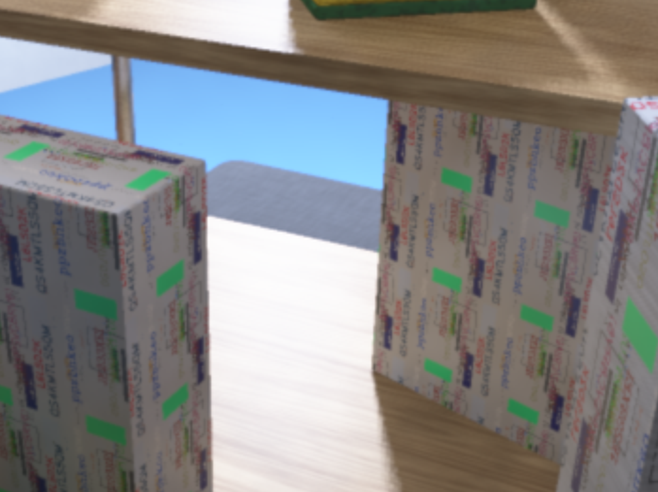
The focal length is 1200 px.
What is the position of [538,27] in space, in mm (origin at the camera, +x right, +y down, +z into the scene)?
(86, -90, 516)

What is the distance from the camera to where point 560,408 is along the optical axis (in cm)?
61.9

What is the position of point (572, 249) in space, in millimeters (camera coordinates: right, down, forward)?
(116, 2, 585)

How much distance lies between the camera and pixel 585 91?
445mm

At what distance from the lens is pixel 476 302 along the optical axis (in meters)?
0.638

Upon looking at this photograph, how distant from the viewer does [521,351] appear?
2.055 ft

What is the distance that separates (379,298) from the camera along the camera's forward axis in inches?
27.05

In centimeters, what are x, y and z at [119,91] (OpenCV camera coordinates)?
(-15.2, -11.2, 87.5)

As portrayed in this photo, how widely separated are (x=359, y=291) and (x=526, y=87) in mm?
365

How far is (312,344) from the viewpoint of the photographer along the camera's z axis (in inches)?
28.95

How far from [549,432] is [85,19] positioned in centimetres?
31.4

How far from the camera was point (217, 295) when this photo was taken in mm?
788

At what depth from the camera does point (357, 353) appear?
2.386 ft

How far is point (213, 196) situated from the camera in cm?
96.0
